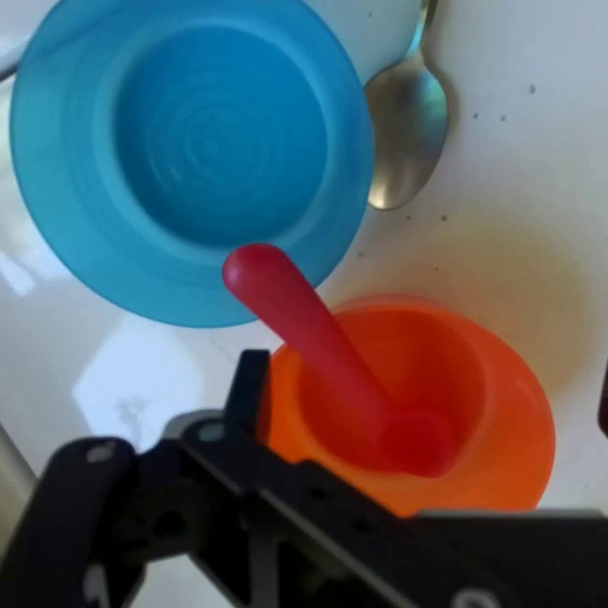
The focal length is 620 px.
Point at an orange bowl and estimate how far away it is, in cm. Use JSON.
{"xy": [519, 413], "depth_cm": 24.1}
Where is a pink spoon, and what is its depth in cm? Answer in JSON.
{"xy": [333, 355], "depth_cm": 20.9}
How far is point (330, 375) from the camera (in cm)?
21.7
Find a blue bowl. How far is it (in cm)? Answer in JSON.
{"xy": [67, 168], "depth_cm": 22.5}
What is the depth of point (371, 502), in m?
0.089
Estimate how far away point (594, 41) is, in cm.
21.7
